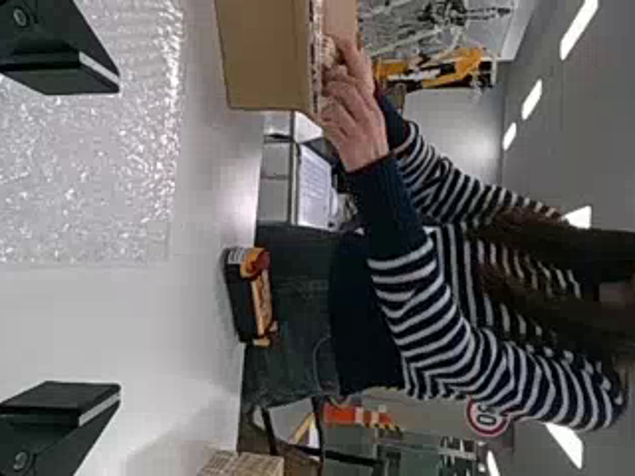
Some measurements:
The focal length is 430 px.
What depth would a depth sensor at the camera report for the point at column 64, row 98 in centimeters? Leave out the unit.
30.5
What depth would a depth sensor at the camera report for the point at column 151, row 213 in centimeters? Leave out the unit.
40.6
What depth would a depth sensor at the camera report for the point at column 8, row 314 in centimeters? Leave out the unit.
28.8
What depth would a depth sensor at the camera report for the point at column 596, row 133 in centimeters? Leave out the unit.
411.6
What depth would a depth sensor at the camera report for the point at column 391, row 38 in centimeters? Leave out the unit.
495.2
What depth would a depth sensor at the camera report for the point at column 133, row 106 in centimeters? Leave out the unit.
37.6
